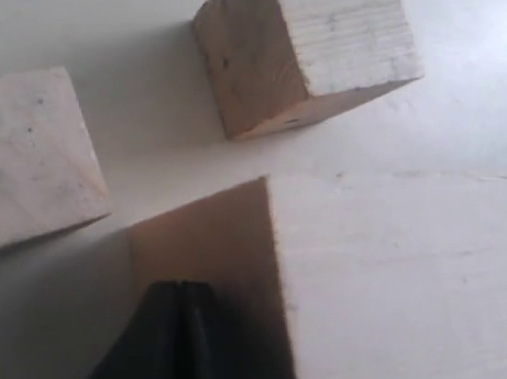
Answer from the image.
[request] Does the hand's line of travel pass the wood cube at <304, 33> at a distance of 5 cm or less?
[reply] No.
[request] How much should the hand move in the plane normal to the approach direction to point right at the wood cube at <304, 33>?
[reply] Right 3.5 cm, up 5.6 cm.
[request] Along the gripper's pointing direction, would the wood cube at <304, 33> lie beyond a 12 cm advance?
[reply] No.
